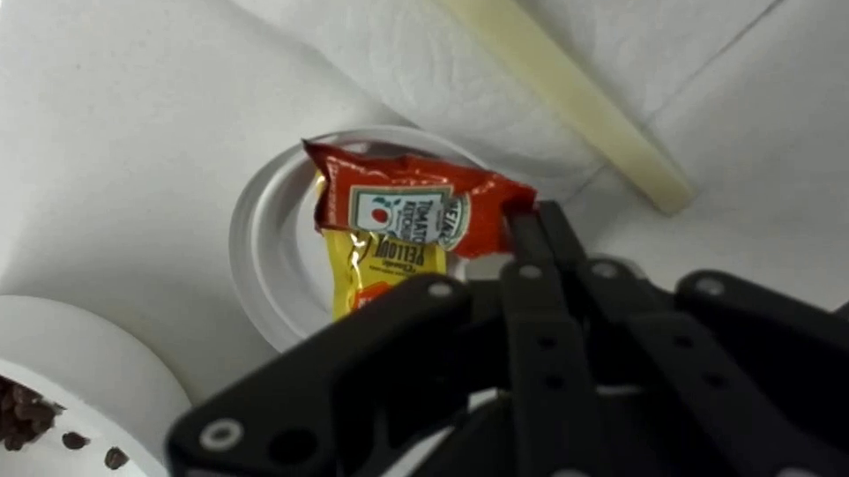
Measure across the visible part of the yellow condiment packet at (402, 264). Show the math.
Physical size ≈ 3.1 cm
Endpoints: (332, 274), (447, 259)
Apparent size = √((447 − 332)² + (274 − 259)²) = 116 px
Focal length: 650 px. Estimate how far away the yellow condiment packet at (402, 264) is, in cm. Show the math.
Distance from the camera = focal length × physical size / apparent size = 650 × 3.1 / 116 = 17.4 cm
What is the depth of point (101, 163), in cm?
20.5
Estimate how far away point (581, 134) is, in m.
0.17
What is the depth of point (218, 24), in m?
0.18
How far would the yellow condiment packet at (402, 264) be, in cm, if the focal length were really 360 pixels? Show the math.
Distance from the camera = focal length × physical size / apparent size = 360 × 3.1 / 116 = 9.6 cm
